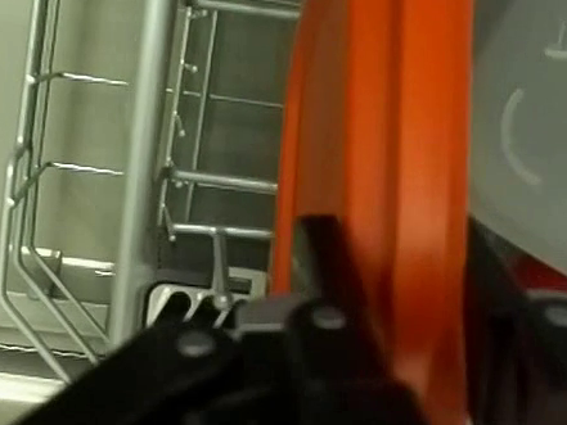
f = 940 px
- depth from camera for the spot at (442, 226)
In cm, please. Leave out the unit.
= 15.2
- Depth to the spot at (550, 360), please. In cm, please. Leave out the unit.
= 11.9
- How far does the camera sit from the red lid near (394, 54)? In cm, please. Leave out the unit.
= 15.9
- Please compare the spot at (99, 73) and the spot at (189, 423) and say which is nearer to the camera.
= spot at (189, 423)
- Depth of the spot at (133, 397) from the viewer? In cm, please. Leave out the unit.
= 10.8
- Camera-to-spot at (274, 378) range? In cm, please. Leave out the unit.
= 12.2
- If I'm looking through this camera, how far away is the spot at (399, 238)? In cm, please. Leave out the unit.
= 15.1
